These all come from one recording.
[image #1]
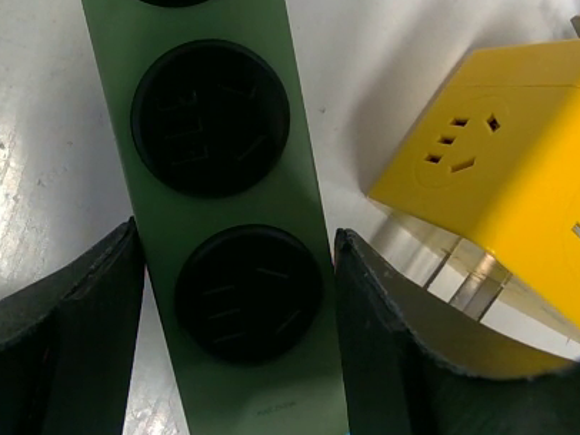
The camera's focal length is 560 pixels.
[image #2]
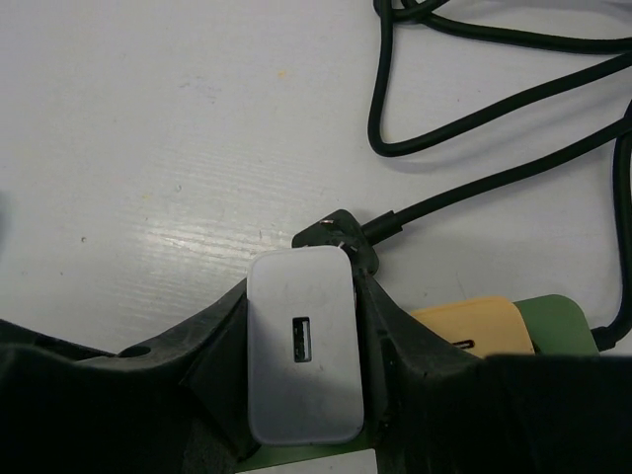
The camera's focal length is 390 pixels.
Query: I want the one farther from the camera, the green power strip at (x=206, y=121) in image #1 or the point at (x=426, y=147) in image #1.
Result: The point at (x=426, y=147) in image #1 is further.
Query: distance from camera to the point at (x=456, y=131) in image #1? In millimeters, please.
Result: The point at (x=456, y=131) in image #1 sits about 154 mm away.
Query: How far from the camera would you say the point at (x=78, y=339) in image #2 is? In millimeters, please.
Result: 202 mm, roughly.
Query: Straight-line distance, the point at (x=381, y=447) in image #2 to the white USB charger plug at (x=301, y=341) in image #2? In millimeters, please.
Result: I'd say 42 mm.
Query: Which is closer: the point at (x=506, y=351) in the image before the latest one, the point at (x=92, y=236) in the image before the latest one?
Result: The point at (x=506, y=351) in the image before the latest one is nearer.
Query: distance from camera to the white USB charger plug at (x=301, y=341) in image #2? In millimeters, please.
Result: Its depth is about 113 mm.
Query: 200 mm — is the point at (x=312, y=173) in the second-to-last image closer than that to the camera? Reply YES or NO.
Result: YES
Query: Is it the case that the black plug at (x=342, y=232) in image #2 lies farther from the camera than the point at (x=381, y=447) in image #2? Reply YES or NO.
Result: YES
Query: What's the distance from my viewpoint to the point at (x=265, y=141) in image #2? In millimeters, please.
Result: I'd estimate 210 mm.
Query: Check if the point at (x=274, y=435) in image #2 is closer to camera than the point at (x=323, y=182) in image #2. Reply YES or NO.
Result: YES
